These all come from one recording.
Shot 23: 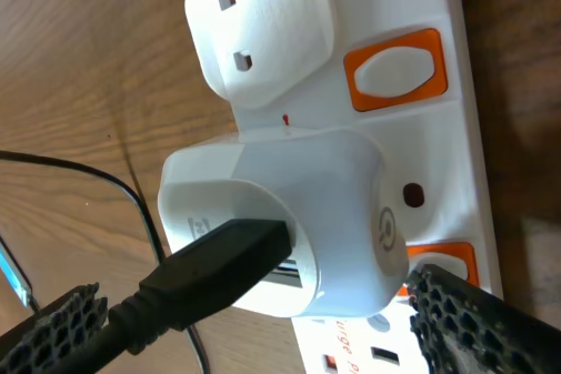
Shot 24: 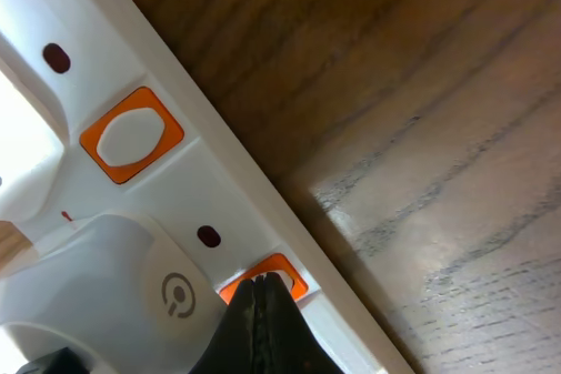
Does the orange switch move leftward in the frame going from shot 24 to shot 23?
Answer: no
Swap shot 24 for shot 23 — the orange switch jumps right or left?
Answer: right
